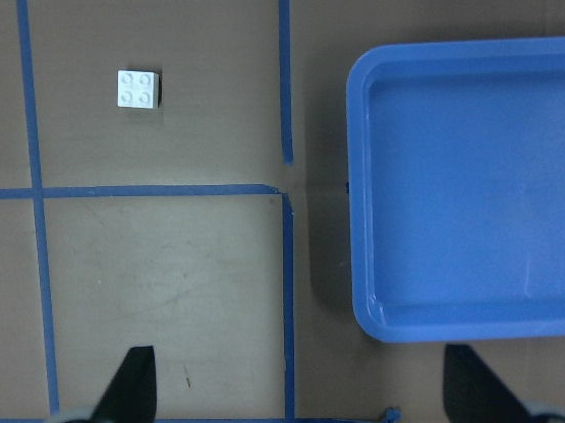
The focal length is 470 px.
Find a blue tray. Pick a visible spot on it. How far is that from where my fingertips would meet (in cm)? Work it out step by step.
Where the fingertips would meet: pixel (301, 350), depth ≈ 16.0 cm
Blue tray: pixel (469, 130), depth ≈ 44.0 cm
Forward = object depth − fingertip depth = 44.0 − 16.0 = 28.0 cm
Right of the fingertips ≈ 17.8 cm
Down from the fingertips ≈ -10.4 cm
Total distance = √(forward² + right² + down²) = √(28.0² + 17.8² + (-10.4)²) = 34.8 cm
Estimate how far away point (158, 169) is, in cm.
45.0
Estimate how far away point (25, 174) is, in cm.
45.2
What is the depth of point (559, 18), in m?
0.427
